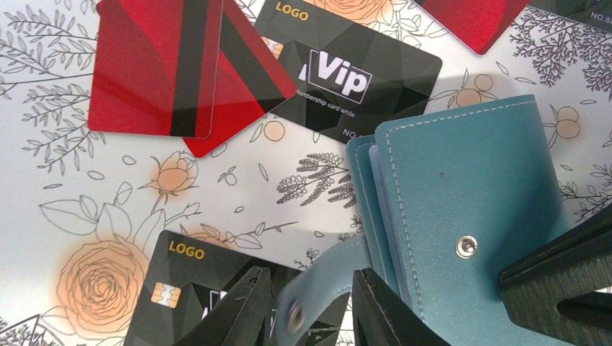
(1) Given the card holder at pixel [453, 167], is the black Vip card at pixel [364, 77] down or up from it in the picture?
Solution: Up.
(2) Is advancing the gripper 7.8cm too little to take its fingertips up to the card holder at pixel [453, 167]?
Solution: No.
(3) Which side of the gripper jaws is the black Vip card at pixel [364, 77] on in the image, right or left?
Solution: Right.
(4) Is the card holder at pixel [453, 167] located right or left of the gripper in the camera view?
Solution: Right.
